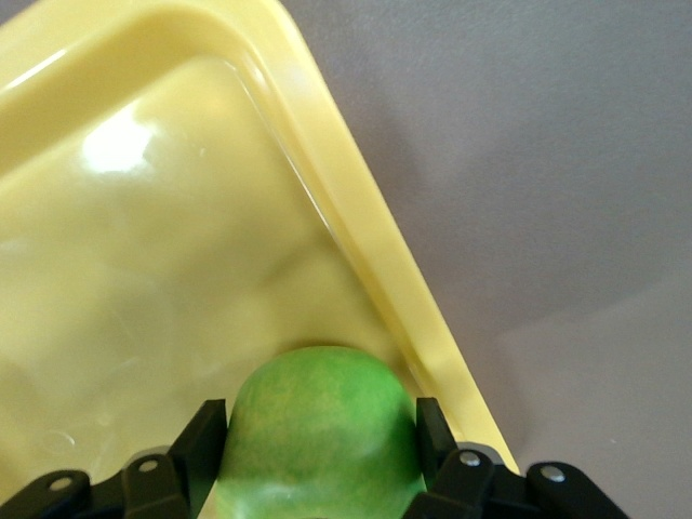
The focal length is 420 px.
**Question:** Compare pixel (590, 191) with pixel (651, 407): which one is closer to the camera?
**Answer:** pixel (590, 191)

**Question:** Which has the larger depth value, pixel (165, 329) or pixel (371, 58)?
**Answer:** pixel (165, 329)

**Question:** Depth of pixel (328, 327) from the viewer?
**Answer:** 7.1 inches

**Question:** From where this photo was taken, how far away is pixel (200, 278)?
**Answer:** 6.7 inches

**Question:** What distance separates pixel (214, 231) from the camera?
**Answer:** 6.3 inches

